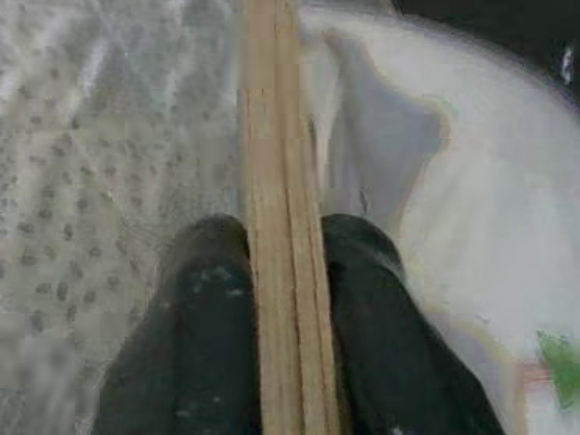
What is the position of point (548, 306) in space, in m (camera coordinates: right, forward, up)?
(0.136, 0.351, -0.047)

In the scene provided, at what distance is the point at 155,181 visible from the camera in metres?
0.368

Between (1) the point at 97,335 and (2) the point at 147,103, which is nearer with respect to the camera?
(1) the point at 97,335

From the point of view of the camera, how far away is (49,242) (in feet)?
0.932

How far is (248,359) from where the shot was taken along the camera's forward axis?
0.206 feet

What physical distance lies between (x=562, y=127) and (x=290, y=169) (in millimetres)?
454

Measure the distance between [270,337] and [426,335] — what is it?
1.7cm

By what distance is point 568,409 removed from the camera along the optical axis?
1.018 ft

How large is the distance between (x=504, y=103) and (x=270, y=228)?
45.1 cm

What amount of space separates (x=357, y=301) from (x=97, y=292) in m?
0.240

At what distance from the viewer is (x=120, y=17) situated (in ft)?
1.451

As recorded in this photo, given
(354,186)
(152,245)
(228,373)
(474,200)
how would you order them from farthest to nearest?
1. (354,186)
2. (474,200)
3. (152,245)
4. (228,373)

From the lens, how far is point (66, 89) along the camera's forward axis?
0.354 meters

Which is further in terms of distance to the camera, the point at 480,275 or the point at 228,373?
the point at 480,275

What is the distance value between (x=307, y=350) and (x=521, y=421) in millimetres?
273

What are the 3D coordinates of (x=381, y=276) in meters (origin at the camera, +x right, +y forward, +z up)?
(0.011, 0.076, -0.007)

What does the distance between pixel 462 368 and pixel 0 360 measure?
21.6cm

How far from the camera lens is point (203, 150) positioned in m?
0.426

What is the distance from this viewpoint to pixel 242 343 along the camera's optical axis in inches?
2.50

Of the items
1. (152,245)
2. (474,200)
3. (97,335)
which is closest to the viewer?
(97,335)

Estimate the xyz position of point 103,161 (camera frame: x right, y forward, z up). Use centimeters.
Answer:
(-10.4, 34.4, 3.1)

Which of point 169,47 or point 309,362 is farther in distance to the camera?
point 169,47

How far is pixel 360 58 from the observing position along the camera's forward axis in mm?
537
